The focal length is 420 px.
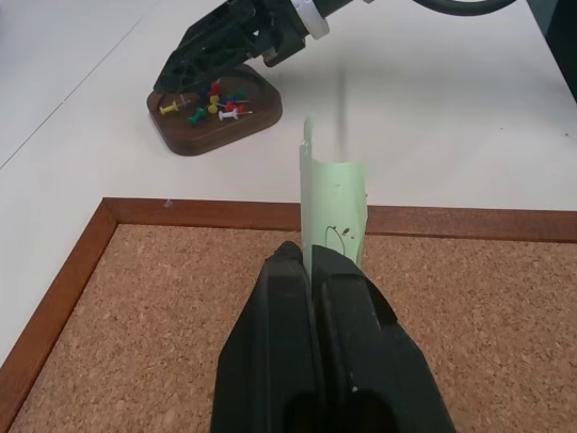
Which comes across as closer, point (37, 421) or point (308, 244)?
point (308, 244)

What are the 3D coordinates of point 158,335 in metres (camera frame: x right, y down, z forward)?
(-0.056, 0.051, 0.177)

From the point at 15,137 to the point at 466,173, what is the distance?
13.18 inches

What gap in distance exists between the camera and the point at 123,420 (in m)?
0.153

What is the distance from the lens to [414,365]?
0.064 m

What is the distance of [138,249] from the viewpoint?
0.215m

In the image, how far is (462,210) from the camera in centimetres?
20.7

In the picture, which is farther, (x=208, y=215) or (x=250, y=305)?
(x=208, y=215)

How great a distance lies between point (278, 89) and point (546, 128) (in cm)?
17.9

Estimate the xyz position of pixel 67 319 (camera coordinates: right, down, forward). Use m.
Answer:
(-0.102, 0.048, 0.188)

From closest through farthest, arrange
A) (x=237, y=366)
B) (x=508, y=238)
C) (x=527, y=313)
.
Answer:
(x=237, y=366) → (x=527, y=313) → (x=508, y=238)

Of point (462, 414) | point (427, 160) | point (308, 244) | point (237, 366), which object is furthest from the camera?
point (427, 160)

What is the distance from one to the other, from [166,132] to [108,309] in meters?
0.140

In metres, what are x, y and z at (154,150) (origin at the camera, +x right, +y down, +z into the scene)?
(-0.094, -0.046, 0.290)

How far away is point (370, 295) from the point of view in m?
0.075

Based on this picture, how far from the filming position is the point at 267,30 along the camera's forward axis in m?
0.256

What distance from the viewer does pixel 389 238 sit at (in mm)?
202

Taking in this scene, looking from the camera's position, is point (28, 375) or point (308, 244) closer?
point (308, 244)

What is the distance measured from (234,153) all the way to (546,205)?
0.179m

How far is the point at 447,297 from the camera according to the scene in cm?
17.6

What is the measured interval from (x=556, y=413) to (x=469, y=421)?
0.028 m

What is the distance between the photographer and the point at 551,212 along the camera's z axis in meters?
0.199
